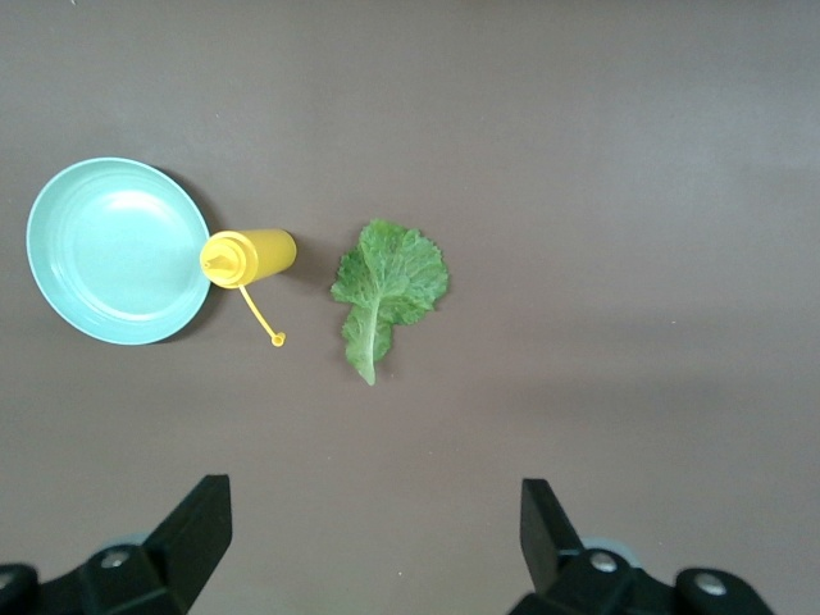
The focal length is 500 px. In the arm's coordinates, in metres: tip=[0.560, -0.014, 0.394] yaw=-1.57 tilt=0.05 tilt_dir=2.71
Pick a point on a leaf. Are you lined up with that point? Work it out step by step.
Leaf: pixel (393, 276)
Where the gripper would land: (408, 306)
Gap right in the image: about -0.014 m
Gap up in the image: about 0.034 m
Image right, in the arm's axes = (cos(yaw), sin(yaw)) = (cos(-1.57), sin(-1.57)) = (0.001, -1.000)
Image up, in the arm's axes = (-sin(yaw), cos(yaw)) = (1.000, 0.001)
Move = gap right * image right + gap up * image up = -0.014 * (0.001, -1.000) + 0.034 * (1.000, 0.001) = (0.034, 0.014) m
Goal = tip + move = (0.560, -0.014) + (0.034, 0.014) = (0.594, 0.000) m
Distance to move = sqrt(0.034^2 + 0.014^2) = 0.037 m
Lined up (within 0.02 m)? 0.037 >= 0.02, so no
